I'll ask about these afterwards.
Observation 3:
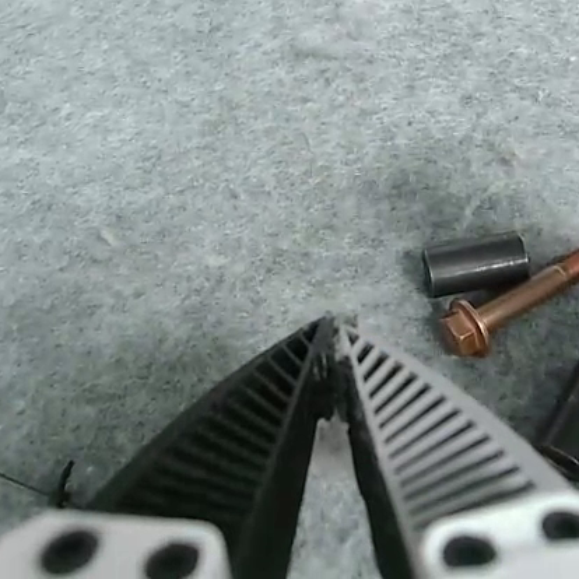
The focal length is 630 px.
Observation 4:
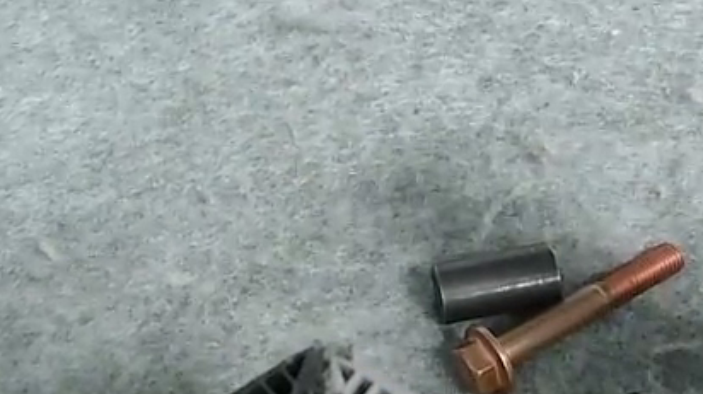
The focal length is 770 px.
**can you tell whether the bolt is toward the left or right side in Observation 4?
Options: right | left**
right

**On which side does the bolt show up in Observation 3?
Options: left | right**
right

